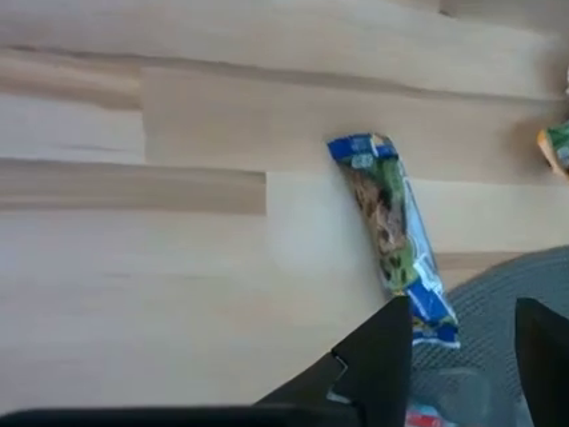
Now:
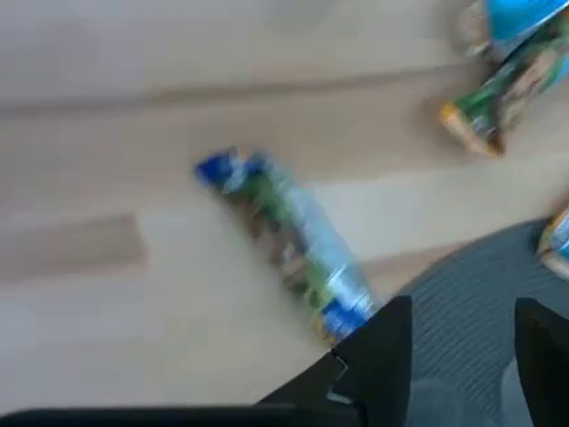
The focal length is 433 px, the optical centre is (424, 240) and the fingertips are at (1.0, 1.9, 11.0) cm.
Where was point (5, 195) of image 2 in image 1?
[174, 135]
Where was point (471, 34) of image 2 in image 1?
out of view
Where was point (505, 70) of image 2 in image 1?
out of view
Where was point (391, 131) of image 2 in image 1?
[487, 145]
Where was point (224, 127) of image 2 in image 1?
[358, 114]
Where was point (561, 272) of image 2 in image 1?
out of view
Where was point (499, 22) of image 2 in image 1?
out of view
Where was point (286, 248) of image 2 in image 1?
[391, 227]
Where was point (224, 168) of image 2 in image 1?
[356, 149]
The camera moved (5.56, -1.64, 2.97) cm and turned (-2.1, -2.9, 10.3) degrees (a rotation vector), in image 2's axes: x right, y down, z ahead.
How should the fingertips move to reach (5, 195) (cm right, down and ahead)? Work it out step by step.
In image 1: (174, 135)
Lens distortion: small
Without the rotation = (174, 135) rotated by (2.1, 2.9, -10.3) degrees = (185, 165)
Shift in x = 185 − 5 = 180 px
Pixels from centre = 185 − 424 = -239 px
Depth = (focal length × move right − pixels from centre × move ahead) / shift = (433 × 5.56 − (-239) × 2.97) / 180 = (2407.48 − (-709.83)) / 180 = 3117.31 / 180 = 17.3 cm
Right of the camera ≈ -16.9 cm
Down from the camera ≈ -1.8 cm
From the fingertips = (right, down, depth) − fingertips = (-16.9, -1.8, 17.3) − (1.0, 1.9, 11.0) = (-17.9, -3.7, 6.3) cm
Between the fingers? no
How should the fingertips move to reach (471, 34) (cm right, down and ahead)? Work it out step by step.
In image 1: out of view, so can't triangulate
Estimated depth ≈ 20.8 cm
Right of the camera = (x − centre x) × depth / focal length = (471 − 424) × 20.8 / 433 = 2.3 cm
Down from the camera = (y − centre y) × depth / focal length = (34 − 240) × 20.8 / 433 = -9.9 cm
From the fingertips = (right, down, depth) − fingertips = (2.3, -9.9, 20.8) − (1.0, 1.9, 11.0) = (1.3, -11.8, 9.8) cm
Between the fingers? no
